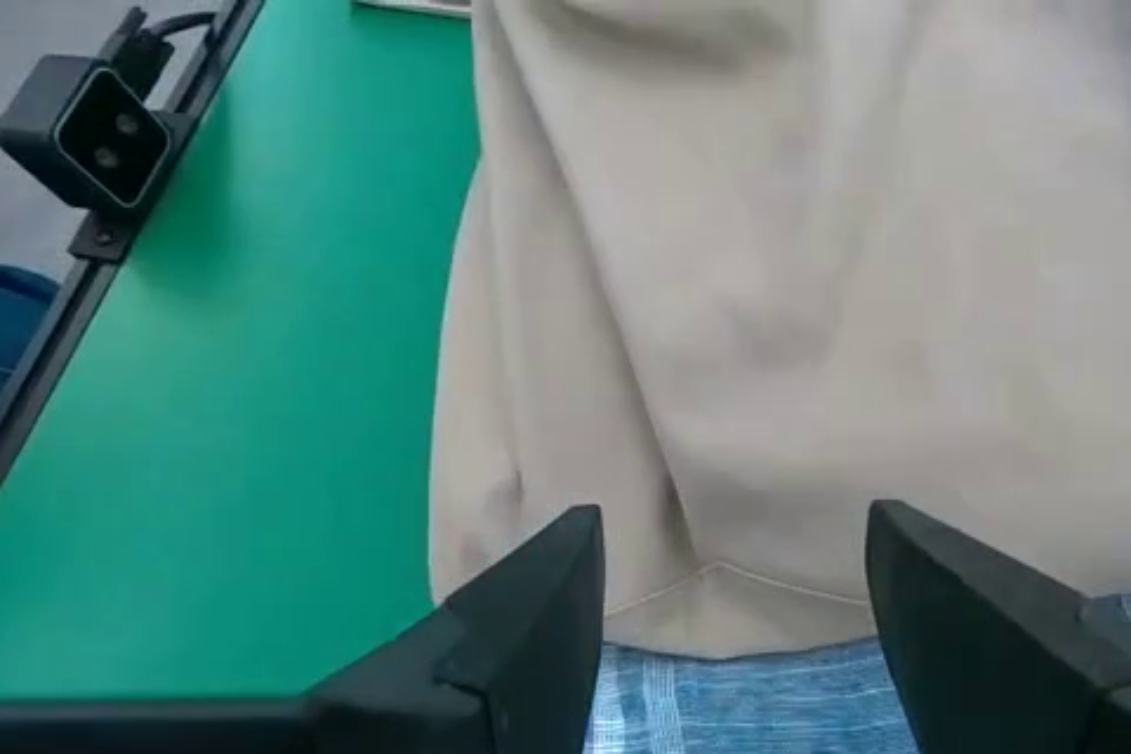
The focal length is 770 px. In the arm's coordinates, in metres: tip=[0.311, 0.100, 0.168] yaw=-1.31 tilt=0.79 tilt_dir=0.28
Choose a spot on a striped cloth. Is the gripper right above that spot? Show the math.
Striped cloth: at (750, 752)
Where the gripper would land: (706, 657)
Error right in the picture ~ 0.011 m
Error up in the picture ~ -0.022 m
Picture right, in the arm's axes = (cos(yaw), sin(yaw)) = (cos(-1.31), sin(-1.31)) = (0.258, -0.966)
Picture up, in the arm's axes = (-sin(yaw), cos(yaw)) = (0.966, 0.258)
Move = error right * picture right + error up * picture up = 0.011 * (0.258, -0.966) + (-0.022) * (0.966, 0.258) = (-0.018, -0.016) m
Goal = tip + move = (0.311, 0.100) + (-0.018, -0.016) = (0.293, 0.084) m
Distance to move = sqrt((-0.018)**2 + (-0.016)**2) = 0.024 m
Lined up (within 0.02 m)? 0.024 >= 0.02, so no
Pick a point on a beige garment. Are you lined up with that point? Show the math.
Beige garment: at (950, 255)
Where the gripper would land: (706, 657)
Error right in the picture ~ 0.063 m
Error up in the picture ~ 0.093 m
Picture right, in the arm's axes = (cos(yaw), sin(yaw)) = (cos(-1.31), sin(-1.31)) = (0.258, -0.966)
Picture up, in the arm's axes = (-sin(yaw), cos(yaw)) = (0.966, 0.258)
Move = error right * picture right + error up * picture up = 0.063 * (0.258, -0.966) + 0.093 * (0.966, 0.258) = (0.106, -0.037) m
Goal = tip + move = (0.311, 0.100) + (0.106, -0.037) = (0.417, 0.063) m
Distance to move = sqrt(0.106**2 + (-0.037)**2) = 0.112 m
Lined up (within 0.02 m)? 0.112 >= 0.02, so no
